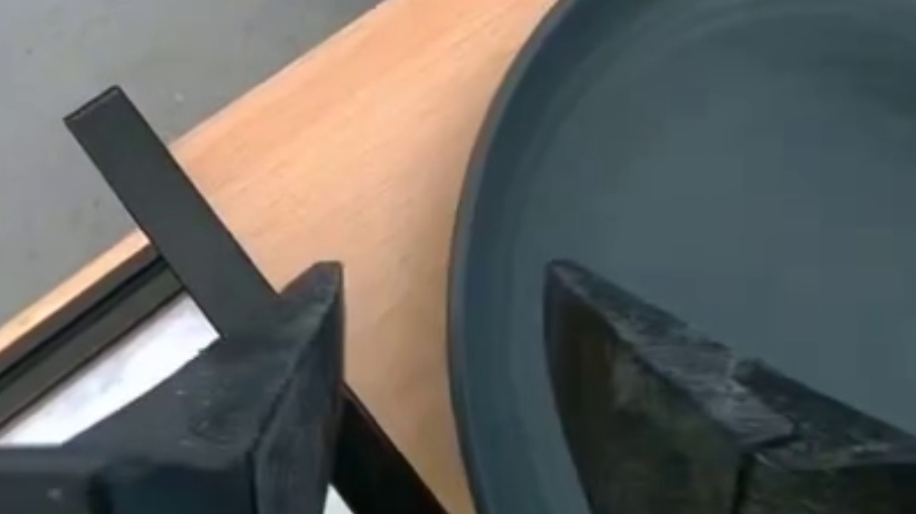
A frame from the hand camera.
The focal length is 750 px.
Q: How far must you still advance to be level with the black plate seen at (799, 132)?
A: Around 7.2 centimetres to go.
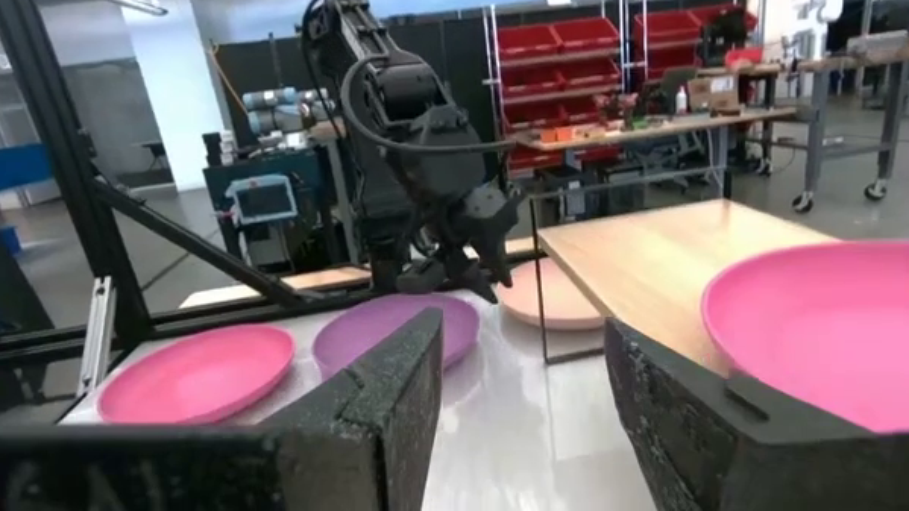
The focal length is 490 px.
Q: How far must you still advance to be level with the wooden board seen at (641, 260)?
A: Around 24.3 centimetres to go.
